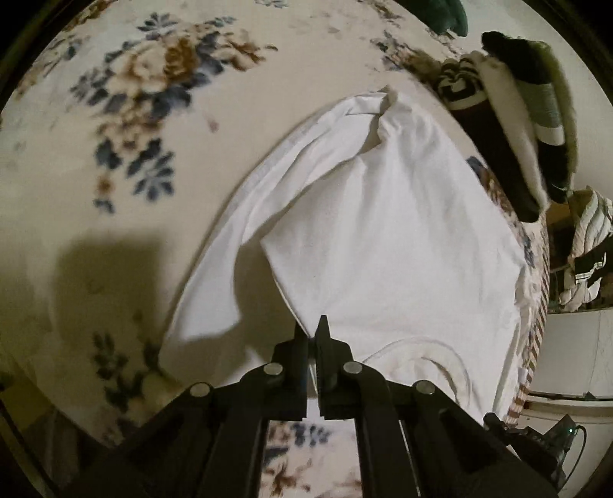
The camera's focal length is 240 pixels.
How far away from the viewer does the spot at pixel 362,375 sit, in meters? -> 0.071 m
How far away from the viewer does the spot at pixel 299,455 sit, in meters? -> 0.187 m
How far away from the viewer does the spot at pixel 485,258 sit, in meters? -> 0.230 m
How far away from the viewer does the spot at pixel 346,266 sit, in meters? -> 0.162 m
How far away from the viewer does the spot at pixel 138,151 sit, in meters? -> 0.128 m
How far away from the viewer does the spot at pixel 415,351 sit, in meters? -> 0.189 m
